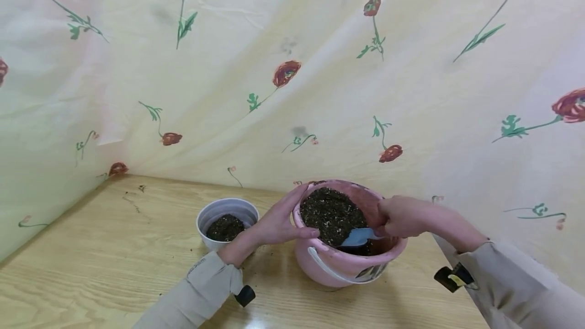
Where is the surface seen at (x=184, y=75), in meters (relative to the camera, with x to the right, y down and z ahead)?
(-0.234, -0.229, 0.503)

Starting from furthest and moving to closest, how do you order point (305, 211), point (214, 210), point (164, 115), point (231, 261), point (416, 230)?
point (164, 115)
point (214, 210)
point (305, 211)
point (231, 261)
point (416, 230)

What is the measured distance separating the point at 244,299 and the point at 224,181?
0.421m

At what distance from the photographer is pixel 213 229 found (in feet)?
1.651

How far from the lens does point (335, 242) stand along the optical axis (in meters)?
0.441

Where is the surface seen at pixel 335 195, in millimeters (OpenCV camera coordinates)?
(116, 80, 500)

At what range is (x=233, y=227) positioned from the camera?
1.726 feet

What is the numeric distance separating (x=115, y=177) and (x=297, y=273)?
65.3 cm

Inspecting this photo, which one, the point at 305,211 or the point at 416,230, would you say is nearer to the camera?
the point at 416,230

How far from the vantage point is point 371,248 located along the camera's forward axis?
19.44 inches

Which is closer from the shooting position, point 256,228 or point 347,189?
point 256,228

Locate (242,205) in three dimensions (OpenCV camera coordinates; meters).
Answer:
(-0.101, 0.109, 0.513)

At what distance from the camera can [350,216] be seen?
0.499 metres

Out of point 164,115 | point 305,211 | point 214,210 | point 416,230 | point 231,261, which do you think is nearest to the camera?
point 416,230

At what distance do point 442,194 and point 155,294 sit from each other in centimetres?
76.8

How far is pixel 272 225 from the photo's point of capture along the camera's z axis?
0.377 m

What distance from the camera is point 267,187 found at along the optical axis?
733 mm

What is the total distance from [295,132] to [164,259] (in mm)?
456

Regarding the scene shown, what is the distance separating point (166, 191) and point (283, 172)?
0.368 meters

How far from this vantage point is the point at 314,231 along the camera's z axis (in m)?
0.361

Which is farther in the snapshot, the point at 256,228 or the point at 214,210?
the point at 214,210

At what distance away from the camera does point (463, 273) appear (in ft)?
0.852

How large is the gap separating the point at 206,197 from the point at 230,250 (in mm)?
347
